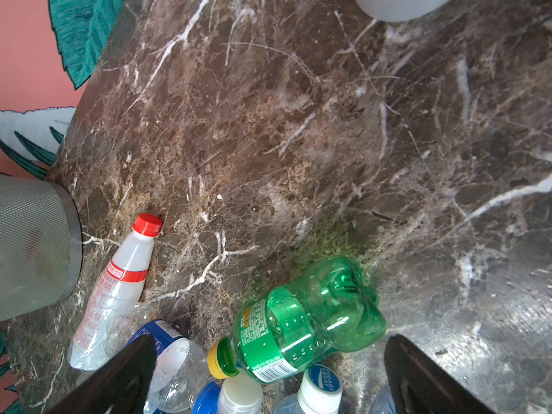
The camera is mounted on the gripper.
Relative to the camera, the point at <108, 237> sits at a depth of 14.1 inches.
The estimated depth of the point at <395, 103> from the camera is 7.4 inches.
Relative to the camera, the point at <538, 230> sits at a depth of 6.0 inches.
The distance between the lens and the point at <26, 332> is 19.6 inches.
